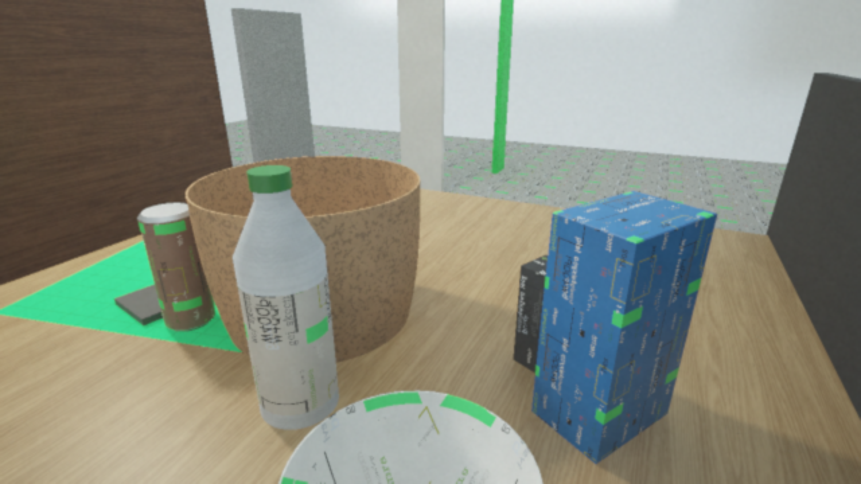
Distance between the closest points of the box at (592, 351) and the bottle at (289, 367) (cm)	16.9 cm
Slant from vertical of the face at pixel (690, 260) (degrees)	0 deg
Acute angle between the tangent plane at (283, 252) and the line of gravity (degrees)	27 deg
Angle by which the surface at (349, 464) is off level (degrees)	52 deg
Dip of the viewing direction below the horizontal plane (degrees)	23 deg
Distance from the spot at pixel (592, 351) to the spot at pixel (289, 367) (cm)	22.7 cm
